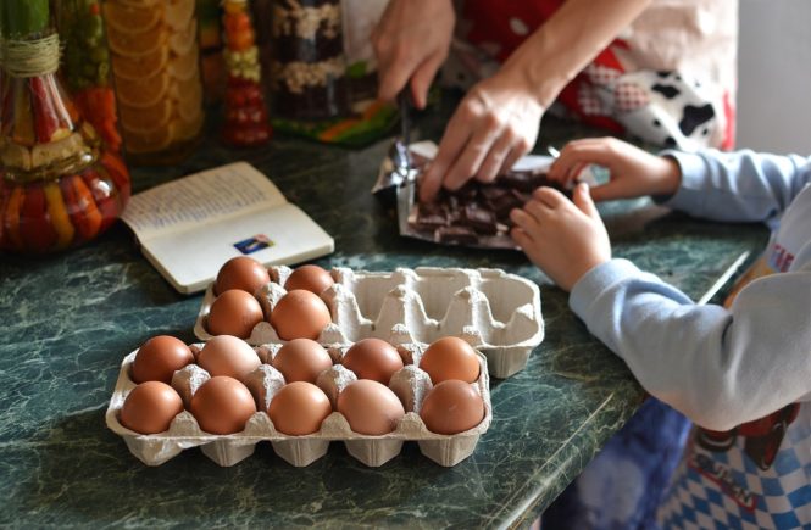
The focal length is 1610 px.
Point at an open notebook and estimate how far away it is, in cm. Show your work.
Pixel: (220, 226)
Opposite edges: (127, 223), (317, 226)
Size in the image = sqrt((317 - 127)^2 + (226 - 223)^2) = 190 px
Physical size: about 15.8 cm
Depth = focal length * physical size / size in the image = 1610 * 15.8 / 190 = 133.9 cm
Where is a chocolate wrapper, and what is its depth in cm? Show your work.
Pixel: (472, 205)
Opposite edges: (399, 219), (592, 178)
Size in the image = sqrt((592 - 399)^2 + (219 - 178)^2) = 197 px
Physical size: about 16.3 cm
Depth = focal length * physical size / size in the image = 1610 * 16.3 / 197 = 133.2 cm
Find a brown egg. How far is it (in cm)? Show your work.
Pixel: (370, 407)
Opposite edges: (339, 394), (399, 420)
Size in the image = sqrt((399 - 339)^2 + (420 - 394)^2) = 65 px
Physical size: about 4.3 cm
Depth = focal length * physical size / size in the image = 1610 * 4.3 / 65 = 106.5 cm
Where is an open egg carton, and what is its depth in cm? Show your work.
Pixel: (300, 446)
Opposite edges: (106, 420), (490, 413)
Size in the image = sqrt((490 - 106)^2 + (420 - 413)^2) = 384 px
Physical size: about 25.4 cm
Depth = focal length * physical size / size in the image = 1610 * 25.4 / 384 = 106.5 cm
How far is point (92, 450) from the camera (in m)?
1.088
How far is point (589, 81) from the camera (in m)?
1.488
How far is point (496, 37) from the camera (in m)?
1.521
